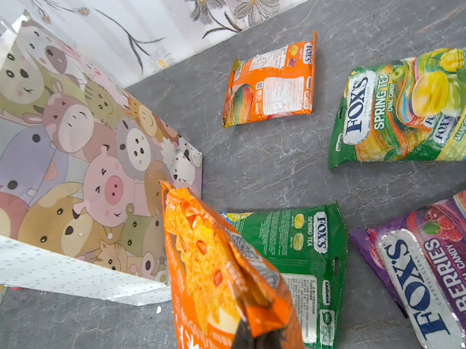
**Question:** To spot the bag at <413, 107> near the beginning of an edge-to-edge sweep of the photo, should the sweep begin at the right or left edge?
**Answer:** right

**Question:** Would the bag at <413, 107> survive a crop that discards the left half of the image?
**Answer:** yes

